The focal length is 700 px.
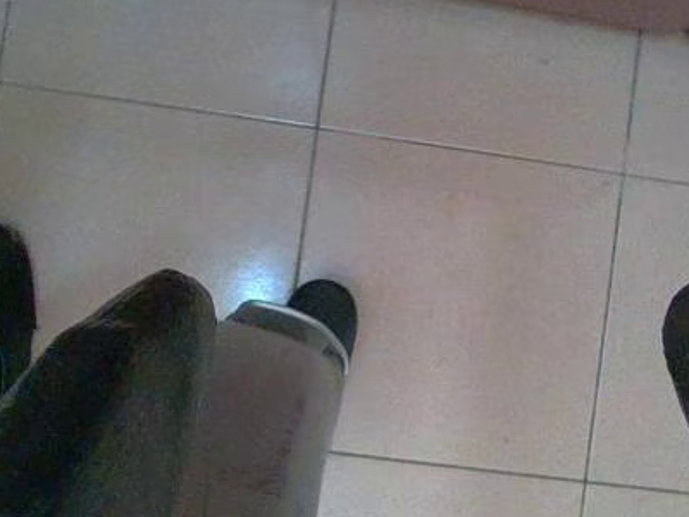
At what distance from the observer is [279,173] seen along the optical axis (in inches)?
25.70

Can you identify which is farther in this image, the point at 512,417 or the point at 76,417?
the point at 512,417

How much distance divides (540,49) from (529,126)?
75mm

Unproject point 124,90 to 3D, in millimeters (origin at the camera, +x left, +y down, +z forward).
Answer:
(201, -154, 648)

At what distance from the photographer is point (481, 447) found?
65.2 centimetres

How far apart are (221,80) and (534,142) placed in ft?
0.989

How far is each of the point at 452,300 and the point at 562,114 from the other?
209 mm

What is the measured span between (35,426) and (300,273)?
582mm

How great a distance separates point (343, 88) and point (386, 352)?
9.81 inches

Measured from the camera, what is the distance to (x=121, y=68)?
64.7 centimetres

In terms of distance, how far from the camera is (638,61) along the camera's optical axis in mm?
662

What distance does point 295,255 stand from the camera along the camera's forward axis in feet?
2.125

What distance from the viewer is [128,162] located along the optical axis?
0.647 meters

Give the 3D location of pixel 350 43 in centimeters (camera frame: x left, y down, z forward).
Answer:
(-0.6, -20.0, 64.9)

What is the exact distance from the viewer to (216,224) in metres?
0.642

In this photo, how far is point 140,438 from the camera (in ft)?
0.236

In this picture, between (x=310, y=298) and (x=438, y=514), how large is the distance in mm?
240

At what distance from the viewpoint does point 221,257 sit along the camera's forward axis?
64.2 centimetres

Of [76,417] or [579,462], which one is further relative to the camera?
[579,462]

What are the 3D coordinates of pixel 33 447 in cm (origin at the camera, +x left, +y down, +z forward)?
(2.7, 1.6, 6.1)

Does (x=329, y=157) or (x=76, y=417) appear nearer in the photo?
(x=76, y=417)
